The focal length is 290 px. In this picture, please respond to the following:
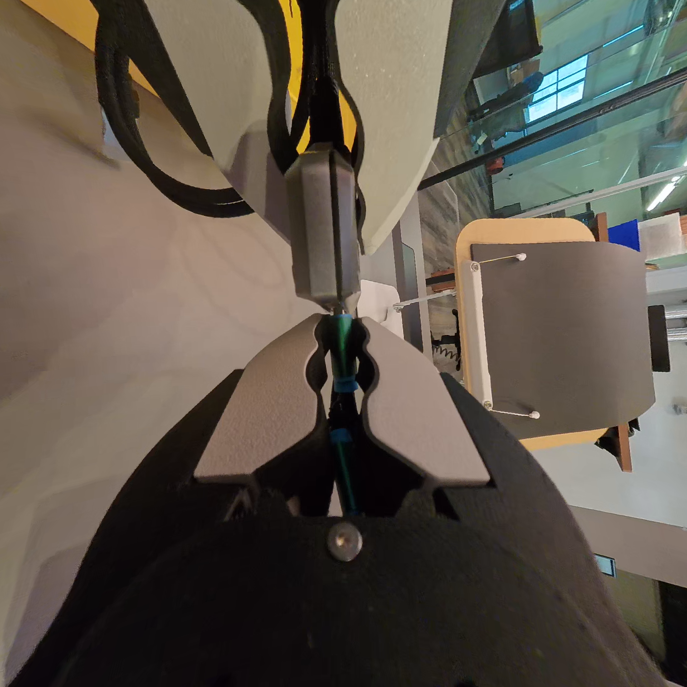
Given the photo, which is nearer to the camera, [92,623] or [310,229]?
[92,623]

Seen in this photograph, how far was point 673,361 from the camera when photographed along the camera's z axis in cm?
329.3

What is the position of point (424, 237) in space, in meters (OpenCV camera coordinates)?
(0.802, -1.054, 2.864)

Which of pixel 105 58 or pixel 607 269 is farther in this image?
pixel 607 269

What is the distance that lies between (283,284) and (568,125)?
73.06 inches

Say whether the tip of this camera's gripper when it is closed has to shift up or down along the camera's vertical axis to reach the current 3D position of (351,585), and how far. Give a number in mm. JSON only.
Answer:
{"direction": "down", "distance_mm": 47}

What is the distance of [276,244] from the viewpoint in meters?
0.343

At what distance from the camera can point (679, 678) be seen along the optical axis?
4.383 metres

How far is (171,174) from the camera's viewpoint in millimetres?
250

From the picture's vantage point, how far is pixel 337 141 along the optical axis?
4.18 inches

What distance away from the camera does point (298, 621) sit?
4.1cm

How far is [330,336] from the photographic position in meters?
0.117

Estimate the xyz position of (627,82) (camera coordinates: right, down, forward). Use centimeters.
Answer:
(386.0, -354.4, 391.4)

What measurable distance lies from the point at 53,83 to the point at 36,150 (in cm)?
5.2

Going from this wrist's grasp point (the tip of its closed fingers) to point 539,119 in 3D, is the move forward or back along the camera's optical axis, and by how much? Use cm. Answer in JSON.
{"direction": "forward", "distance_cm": 478.9}

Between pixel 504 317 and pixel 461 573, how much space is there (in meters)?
0.433

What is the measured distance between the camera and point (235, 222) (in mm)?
300

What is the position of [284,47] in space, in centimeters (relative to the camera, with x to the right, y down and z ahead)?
(-1.5, -7.8, 7.6)

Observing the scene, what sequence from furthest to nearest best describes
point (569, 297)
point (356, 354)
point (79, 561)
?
point (569, 297) > point (79, 561) > point (356, 354)

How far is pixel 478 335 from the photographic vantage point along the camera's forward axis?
39.0 cm

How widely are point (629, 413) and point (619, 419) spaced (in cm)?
3.0

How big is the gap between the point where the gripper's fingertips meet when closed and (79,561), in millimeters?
228

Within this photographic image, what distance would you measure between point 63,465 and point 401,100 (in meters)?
0.260

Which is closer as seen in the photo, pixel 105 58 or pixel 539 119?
pixel 105 58

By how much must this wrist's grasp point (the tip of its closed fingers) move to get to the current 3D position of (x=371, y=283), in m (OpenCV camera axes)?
(0.050, -0.097, 0.369)

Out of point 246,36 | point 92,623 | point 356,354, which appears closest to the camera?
point 92,623

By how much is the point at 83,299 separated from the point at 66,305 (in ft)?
0.035
